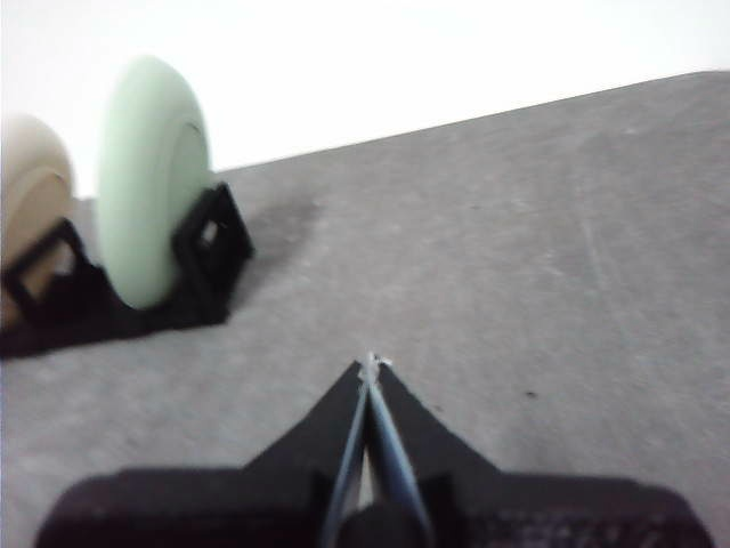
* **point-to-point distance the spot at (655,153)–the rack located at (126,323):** 508 mm
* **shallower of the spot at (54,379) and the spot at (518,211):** The spot at (54,379)
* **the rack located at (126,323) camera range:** 422 mm
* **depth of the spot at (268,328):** 399 mm
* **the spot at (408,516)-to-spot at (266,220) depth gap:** 508 mm
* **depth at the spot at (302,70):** 703 mm
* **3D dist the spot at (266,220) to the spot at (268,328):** 207 mm
